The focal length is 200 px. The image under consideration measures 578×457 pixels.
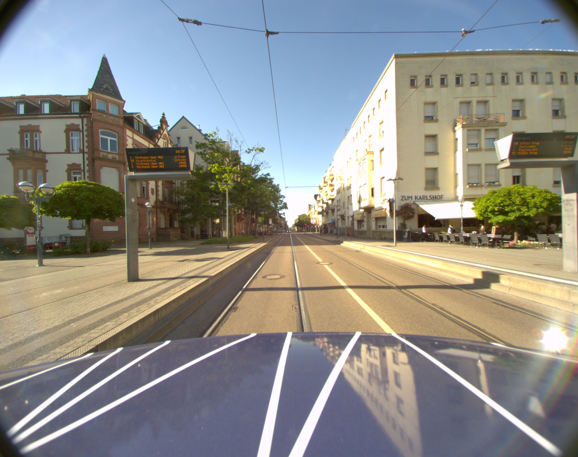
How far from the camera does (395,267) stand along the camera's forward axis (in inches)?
331

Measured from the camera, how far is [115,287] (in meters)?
5.48

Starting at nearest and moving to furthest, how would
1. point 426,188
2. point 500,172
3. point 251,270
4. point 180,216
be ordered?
point 500,172 < point 251,270 < point 426,188 < point 180,216

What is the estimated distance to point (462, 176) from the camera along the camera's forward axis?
19451 millimetres

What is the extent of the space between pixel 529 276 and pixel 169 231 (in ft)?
105

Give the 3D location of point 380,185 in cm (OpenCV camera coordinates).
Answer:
(1073, -536, 2412)

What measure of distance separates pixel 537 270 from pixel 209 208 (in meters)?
31.5

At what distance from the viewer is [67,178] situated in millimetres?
20783

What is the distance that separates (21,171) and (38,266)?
19691mm

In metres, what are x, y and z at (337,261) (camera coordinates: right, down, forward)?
(2.34, 1.53, 10.04)

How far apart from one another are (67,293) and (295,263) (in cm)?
754

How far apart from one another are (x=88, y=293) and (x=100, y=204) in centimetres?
1187

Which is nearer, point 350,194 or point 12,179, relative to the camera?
point 12,179

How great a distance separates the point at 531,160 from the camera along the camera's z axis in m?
5.02

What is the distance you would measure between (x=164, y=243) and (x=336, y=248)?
2024 cm

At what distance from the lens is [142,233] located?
25105 millimetres

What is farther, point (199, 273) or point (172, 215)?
point (172, 215)

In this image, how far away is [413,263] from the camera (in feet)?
26.8

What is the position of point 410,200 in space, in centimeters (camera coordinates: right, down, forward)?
(1201, -303, 2019)

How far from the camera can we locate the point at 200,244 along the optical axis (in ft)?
72.7

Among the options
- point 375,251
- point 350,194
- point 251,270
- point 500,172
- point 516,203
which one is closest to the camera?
point 500,172

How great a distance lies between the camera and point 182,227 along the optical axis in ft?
120

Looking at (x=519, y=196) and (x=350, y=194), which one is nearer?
(x=519, y=196)
